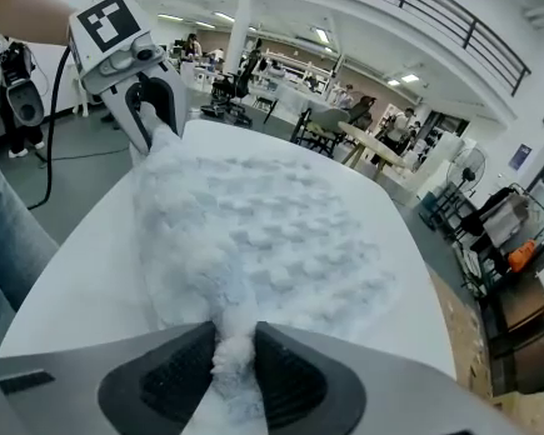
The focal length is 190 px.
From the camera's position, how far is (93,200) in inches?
40.09

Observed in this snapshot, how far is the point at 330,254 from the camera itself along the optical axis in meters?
0.22

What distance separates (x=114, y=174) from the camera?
1.25 metres

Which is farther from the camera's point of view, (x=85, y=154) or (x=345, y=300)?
(x=85, y=154)

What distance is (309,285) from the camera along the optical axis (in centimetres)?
17.3

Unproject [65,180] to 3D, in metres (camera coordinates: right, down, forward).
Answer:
(-1.697, -0.356, 1.001)

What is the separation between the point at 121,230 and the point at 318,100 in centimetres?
256.7

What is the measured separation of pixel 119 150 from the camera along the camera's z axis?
4.807 ft

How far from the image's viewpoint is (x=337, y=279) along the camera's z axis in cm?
19.9

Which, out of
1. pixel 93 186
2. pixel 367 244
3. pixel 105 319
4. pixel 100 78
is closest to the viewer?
pixel 105 319

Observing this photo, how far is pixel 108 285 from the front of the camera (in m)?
0.12

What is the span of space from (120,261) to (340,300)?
0.24m

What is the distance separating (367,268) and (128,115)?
375 mm

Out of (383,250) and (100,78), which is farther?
(383,250)

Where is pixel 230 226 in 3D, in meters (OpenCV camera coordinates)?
(-0.048, 0.011, 0.217)

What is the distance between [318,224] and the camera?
268 millimetres

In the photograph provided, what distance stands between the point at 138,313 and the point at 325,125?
92.23 inches

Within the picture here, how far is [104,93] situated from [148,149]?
8.7cm

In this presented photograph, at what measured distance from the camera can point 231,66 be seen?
11.287ft

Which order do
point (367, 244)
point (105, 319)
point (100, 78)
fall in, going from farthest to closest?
point (367, 244), point (100, 78), point (105, 319)

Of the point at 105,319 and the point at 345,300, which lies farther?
the point at 345,300

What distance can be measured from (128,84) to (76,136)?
2.50m

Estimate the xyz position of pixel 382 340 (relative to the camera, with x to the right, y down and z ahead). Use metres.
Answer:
(0.142, 0.147, 0.198)
